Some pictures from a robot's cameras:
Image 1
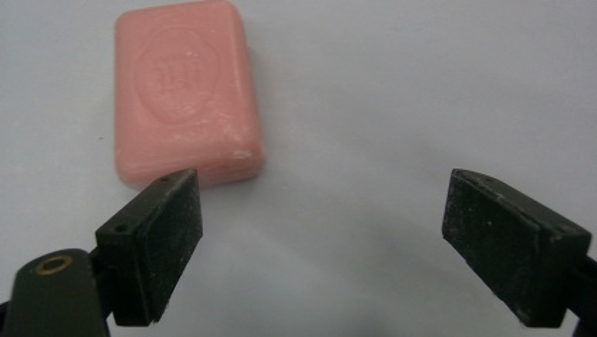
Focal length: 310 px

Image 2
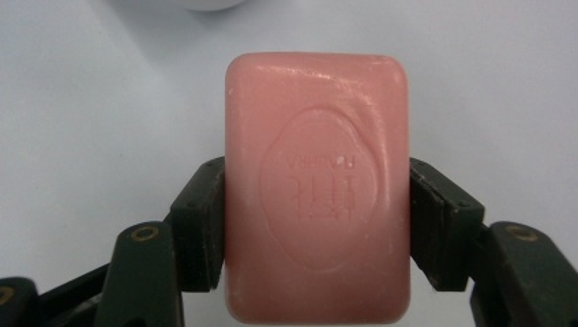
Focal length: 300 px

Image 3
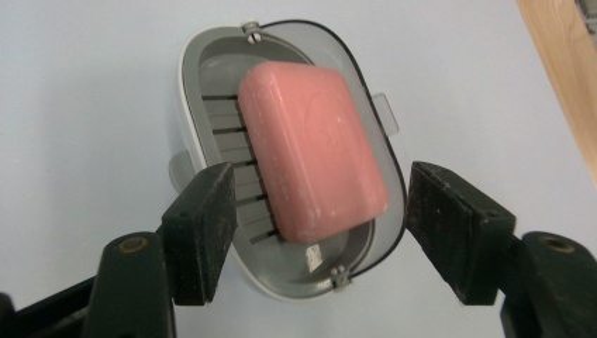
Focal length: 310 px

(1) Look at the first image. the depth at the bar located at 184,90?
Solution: Roughly 111 mm
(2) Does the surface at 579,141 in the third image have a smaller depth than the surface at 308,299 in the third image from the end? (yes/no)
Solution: No
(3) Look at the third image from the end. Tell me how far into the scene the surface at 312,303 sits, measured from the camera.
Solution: Roughly 114 mm
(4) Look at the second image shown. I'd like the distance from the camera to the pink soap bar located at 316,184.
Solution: Roughly 80 mm
